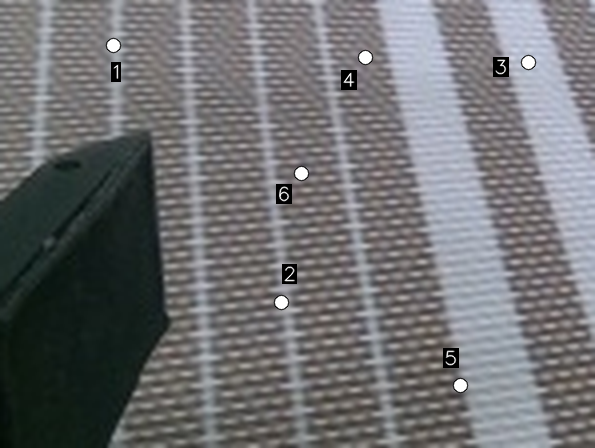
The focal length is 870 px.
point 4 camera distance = 0.163 m.
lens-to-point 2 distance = 0.139 m.
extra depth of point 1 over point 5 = 0.031 m.
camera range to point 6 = 0.150 m.
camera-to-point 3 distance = 0.164 m.
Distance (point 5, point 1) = 0.087 m.
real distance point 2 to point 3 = 0.069 m.
